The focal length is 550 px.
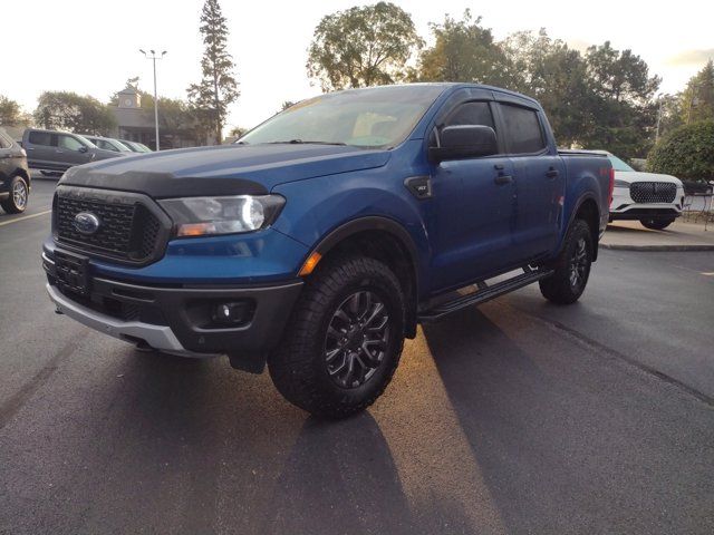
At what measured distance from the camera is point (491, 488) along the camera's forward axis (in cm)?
234

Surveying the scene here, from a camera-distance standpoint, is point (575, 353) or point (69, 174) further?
point (575, 353)

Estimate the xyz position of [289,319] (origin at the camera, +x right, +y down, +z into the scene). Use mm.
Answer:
(-314, 242, 2551)

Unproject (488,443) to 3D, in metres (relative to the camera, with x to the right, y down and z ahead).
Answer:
(0.65, 0.87, 2.72)

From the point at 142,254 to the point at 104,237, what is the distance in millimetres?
321

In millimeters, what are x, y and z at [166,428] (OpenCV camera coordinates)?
(-961, 815, 2768)

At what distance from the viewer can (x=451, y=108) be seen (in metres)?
3.57

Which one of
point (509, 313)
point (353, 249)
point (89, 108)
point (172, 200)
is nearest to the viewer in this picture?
point (172, 200)

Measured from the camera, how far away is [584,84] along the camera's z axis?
58.1 m

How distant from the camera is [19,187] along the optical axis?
10492 mm

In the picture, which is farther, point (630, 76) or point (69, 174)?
point (630, 76)

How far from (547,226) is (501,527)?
297 centimetres

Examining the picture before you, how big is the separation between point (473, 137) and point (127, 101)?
72486mm

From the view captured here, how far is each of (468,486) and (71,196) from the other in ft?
7.95

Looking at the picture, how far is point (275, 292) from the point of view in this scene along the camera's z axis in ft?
7.84

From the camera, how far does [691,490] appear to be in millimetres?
2365

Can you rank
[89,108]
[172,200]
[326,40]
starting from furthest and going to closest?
[89,108], [326,40], [172,200]

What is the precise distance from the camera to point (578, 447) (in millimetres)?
2703

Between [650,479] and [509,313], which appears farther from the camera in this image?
[509,313]

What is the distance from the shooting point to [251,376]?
3.43 meters

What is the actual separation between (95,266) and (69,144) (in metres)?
19.5

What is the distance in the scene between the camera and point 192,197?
239 centimetres

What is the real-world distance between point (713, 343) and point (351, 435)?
11.1 ft
